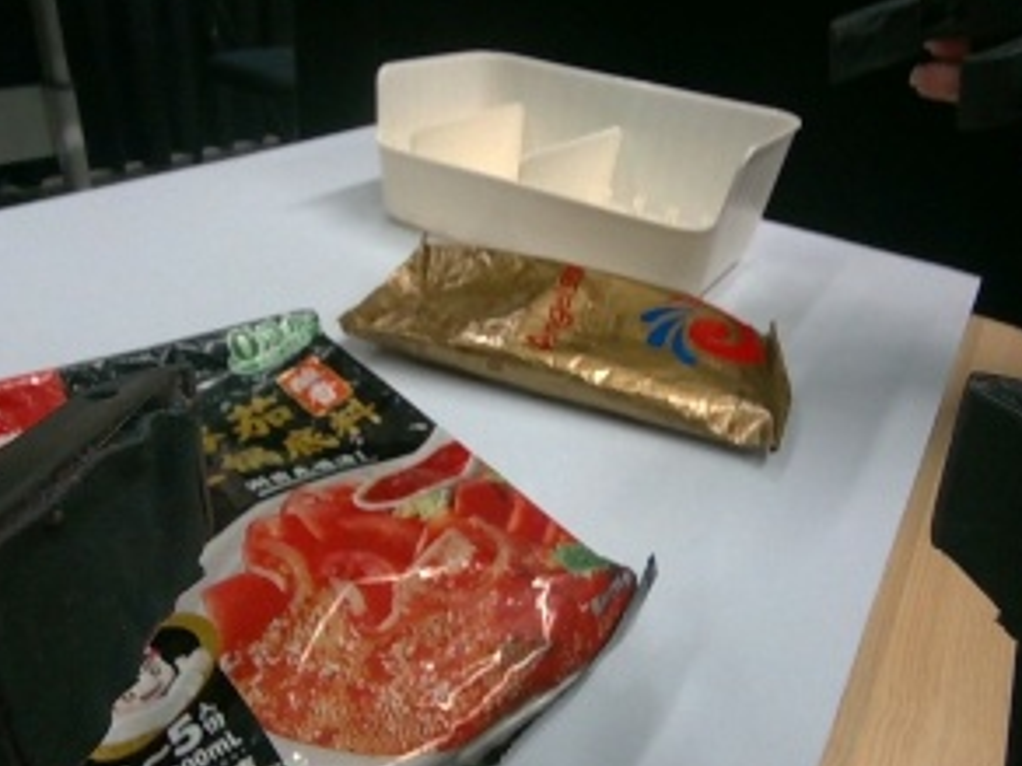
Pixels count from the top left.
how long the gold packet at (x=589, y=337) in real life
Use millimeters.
About 186mm.
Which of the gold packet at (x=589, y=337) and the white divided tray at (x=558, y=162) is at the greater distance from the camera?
It would be the white divided tray.
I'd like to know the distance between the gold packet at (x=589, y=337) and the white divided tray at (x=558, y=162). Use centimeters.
They're about 16.2cm apart.
